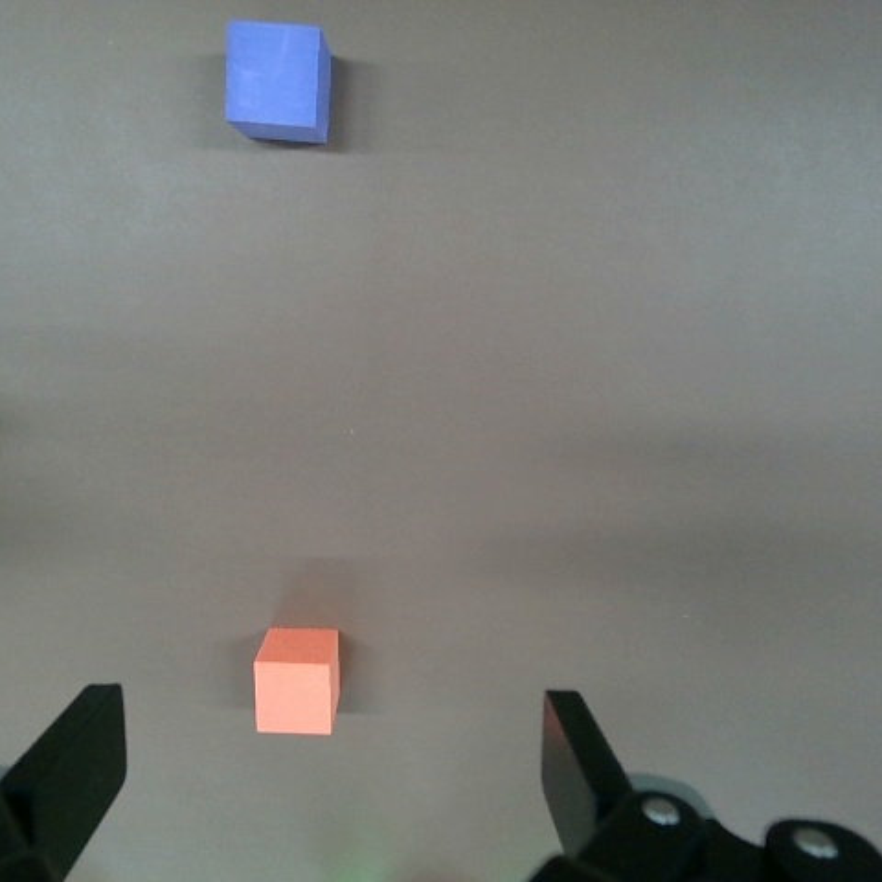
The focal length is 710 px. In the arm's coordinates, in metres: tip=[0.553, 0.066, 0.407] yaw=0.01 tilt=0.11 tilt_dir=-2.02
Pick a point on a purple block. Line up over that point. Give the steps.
Purple block: at (278, 78)
Where the gripper would land: (392, 410)
Gap right in the image ≈ -0.069 m
Gap up in the image ≈ 0.229 m
Image right, in the arm's axes = (cos(yaw), sin(yaw)) = (cos(0.01), sin(0.01)) = (1.000, 0.010)
Image up, in the arm's axes = (-sin(yaw), cos(yaw)) = (-0.010, 1.000)
Move = gap right * image right + gap up * image up = -0.069 * (1.000, 0.010) + 0.229 * (-0.010, 1.000) = (-0.071, 0.228) m
Target = tip + move = (0.553, 0.066) + (-0.071, 0.228) = (0.482, 0.294) m
Length of the move = sqrt((-0.071)^2 + 0.228^2) = 0.239 m
Lined up already (within 0.02 m)? 0.239 >= 0.02, so no
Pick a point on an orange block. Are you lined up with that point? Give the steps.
Orange block: at (298, 680)
Where the gripper would land: (392, 410)
Gap right in the image ≈ -0.076 m
Gap up in the image ≈ -0.209 m
Image right, in the arm's axes = (cos(yaw), sin(yaw)) = (cos(0.01), sin(0.01)) = (1.000, 0.010)
Image up, in the arm's axes = (-sin(yaw), cos(yaw)) = (-0.010, 1.000)
Move = gap right * image right + gap up * image up = -0.076 * (1.000, 0.010) + (-0.209) * (-0.010, 1.000) = (-0.074, -0.210) m
Target = tip + move = (0.553, 0.066) + (-0.074, -0.210) = (0.479, -0.144) m
Length of the move = sqrt((-0.074)^2 + (-0.210)^2) = 0.223 m
Lined up (within 0.02 m)? 0.223 >= 0.02, so no
